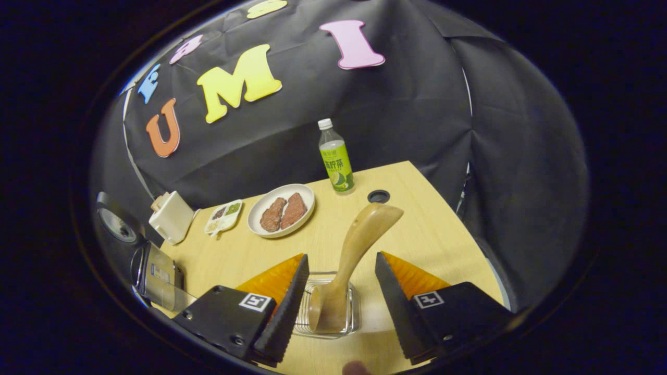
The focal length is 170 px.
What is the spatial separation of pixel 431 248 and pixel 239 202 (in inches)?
23.84

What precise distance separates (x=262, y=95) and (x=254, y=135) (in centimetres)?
18.1

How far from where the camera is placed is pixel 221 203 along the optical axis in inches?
27.62

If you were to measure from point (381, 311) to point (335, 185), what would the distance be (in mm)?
336

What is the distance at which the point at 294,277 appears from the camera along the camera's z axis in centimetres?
10.4

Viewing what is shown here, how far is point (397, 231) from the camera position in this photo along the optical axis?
292 mm

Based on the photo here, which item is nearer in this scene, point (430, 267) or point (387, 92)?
point (430, 267)

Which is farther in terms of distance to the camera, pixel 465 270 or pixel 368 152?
pixel 368 152

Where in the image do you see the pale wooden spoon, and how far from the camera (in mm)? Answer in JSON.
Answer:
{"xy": [346, 271], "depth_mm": 123}

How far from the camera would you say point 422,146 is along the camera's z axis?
1.985 feet

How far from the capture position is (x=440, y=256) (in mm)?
217

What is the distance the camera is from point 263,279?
96mm

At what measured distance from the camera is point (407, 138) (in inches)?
23.14

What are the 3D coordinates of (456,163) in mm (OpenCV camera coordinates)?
(582, -151, 643)

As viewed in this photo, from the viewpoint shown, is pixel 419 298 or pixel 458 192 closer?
pixel 419 298

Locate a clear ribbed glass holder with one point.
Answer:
[353,316]

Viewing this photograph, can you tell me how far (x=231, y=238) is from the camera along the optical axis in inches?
15.87

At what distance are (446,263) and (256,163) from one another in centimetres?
69.3

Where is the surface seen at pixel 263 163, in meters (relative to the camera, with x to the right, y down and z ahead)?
(-0.290, -0.122, 0.613)
